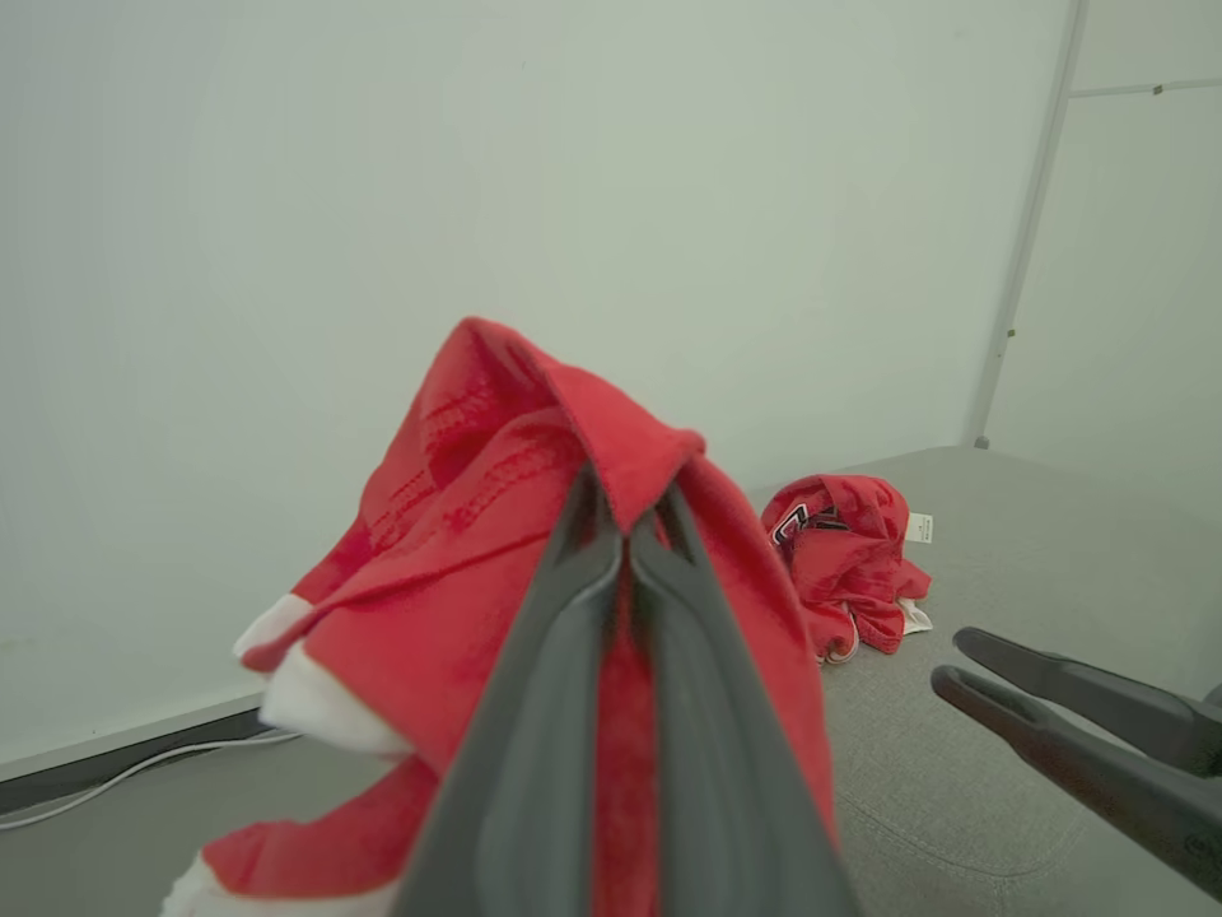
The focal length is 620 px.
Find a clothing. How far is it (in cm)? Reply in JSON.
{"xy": [836, 517], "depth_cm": 52.6}
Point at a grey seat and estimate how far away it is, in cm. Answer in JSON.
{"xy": [1080, 568], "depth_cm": 70.1}
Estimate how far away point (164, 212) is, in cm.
57.5
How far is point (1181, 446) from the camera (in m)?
1.22
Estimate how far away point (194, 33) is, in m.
0.54
